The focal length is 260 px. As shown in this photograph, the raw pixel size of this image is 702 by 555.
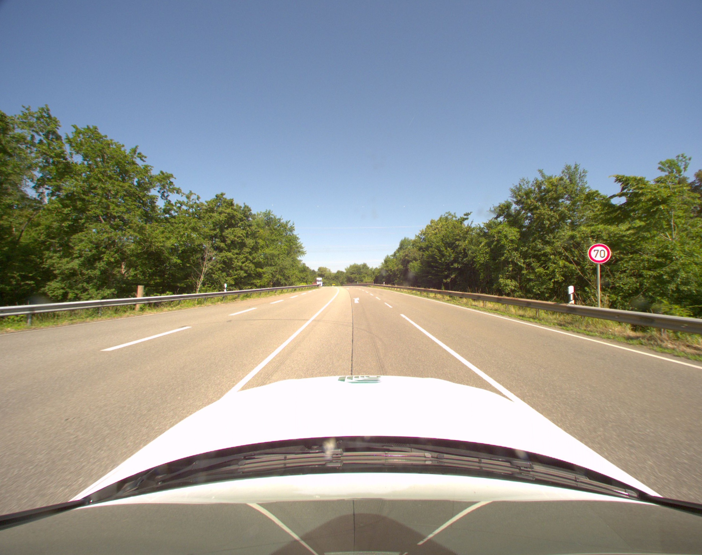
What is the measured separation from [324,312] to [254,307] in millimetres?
4709

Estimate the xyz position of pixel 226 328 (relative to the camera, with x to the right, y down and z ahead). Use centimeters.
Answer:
(-404, 164, 822)

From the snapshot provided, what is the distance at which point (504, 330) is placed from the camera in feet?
24.6

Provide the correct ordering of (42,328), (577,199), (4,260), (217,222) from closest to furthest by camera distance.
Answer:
(42,328) < (577,199) < (4,260) < (217,222)

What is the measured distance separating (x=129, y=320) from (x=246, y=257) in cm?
2729

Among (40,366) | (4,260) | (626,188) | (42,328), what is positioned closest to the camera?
(40,366)

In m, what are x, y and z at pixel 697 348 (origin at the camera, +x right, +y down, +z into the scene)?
(6.80, 1.43, 5.23)

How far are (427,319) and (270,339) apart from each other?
18.9ft

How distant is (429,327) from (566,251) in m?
12.3

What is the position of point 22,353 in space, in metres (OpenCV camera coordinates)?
(-7.27, 1.66, 5.72)

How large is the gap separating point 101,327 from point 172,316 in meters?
2.69

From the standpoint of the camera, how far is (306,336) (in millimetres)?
7109

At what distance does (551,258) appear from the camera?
16747 millimetres

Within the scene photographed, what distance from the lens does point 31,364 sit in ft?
16.1

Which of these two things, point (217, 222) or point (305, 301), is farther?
point (217, 222)

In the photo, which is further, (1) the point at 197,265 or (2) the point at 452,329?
(1) the point at 197,265

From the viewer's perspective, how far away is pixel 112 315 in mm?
11486

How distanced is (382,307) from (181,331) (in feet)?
29.9

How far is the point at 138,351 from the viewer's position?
5.73m

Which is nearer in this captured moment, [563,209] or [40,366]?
[40,366]

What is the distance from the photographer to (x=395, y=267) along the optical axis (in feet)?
171

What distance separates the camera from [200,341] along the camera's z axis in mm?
6596

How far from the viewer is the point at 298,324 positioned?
8.86 metres
